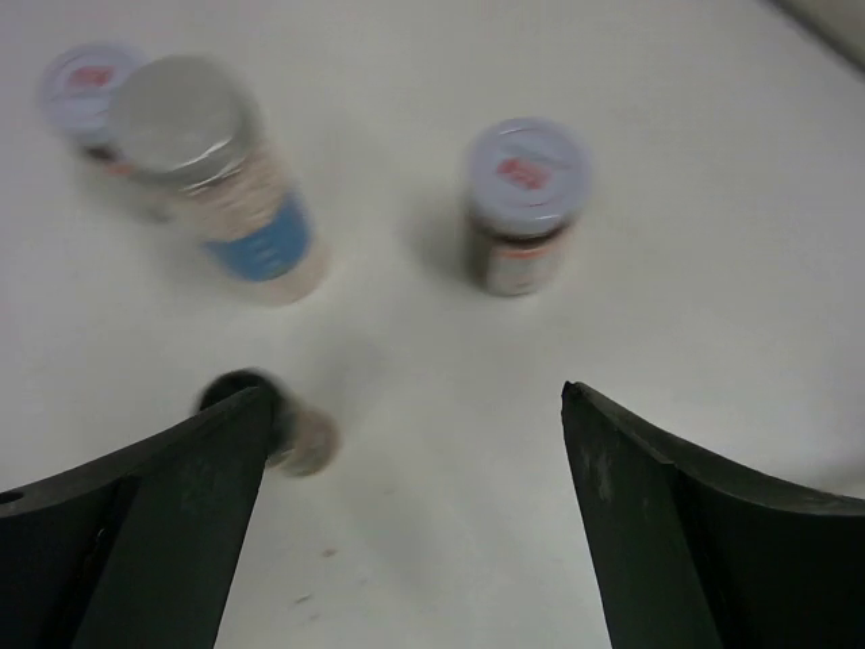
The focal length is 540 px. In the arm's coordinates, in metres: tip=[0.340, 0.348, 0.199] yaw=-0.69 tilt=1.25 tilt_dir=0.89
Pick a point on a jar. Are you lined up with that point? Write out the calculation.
Jar: pixel (527, 162)
Spot straight below the gripper: (434, 471)
Gap right in the picture ≈ 0.049 m
Gap up in the picture ≈ 0.134 m
Picture right, in the arm's axes = (cos(yaw), sin(yaw)) = (cos(-0.69), sin(-0.69)) = (0.771, -0.637)
Picture up, in the arm's axes = (-sin(yaw), cos(yaw)) = (0.637, 0.771)
Move = gap right × picture right + gap up × picture up = 0.049 × (0.771, -0.637) + 0.134 × (0.637, 0.771) = (0.123, 0.072) m
Goal = tip + move = (0.340, 0.348) + (0.123, 0.072) = (0.463, 0.420) m
Distance to move = √(0.123² + 0.072²) = 0.143 m
Lined up (within 0.02 m)? 0.143 ≥ 0.02, so no
